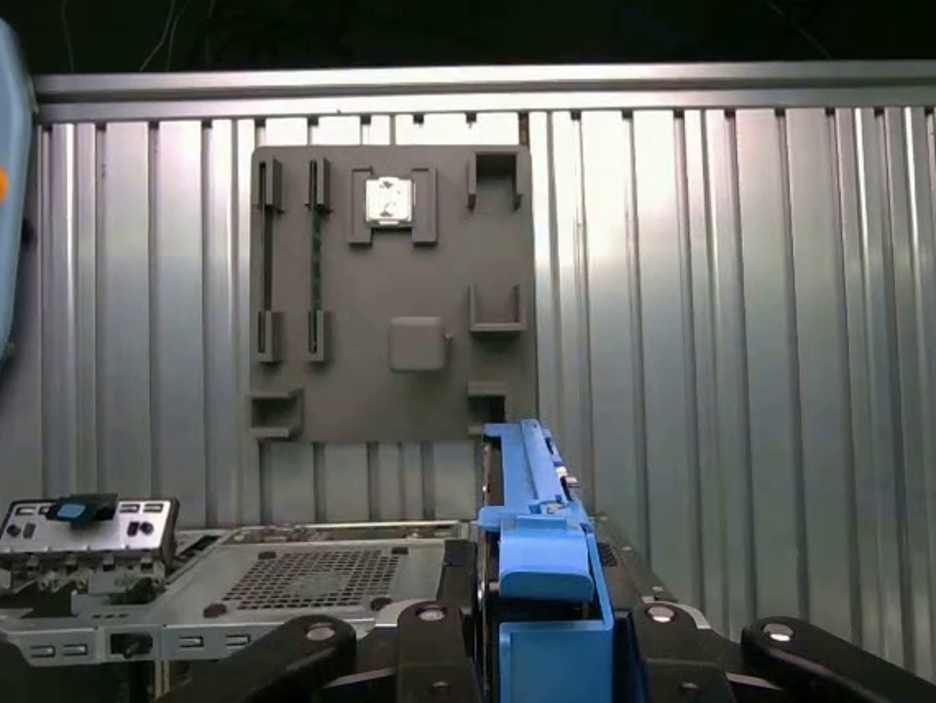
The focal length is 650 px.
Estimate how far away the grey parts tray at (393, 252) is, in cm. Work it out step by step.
Real span ≈ 21.6 cm
Opposite edges: (391, 147), (391, 441)
Span in pixels = 441 − 147 = 294 px
Depth = focal length × real span / span in pixels = 650 × 21.6 / 294 = 47.8 cm
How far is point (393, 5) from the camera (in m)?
1.337
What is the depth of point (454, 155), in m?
0.482
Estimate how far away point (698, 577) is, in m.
0.484
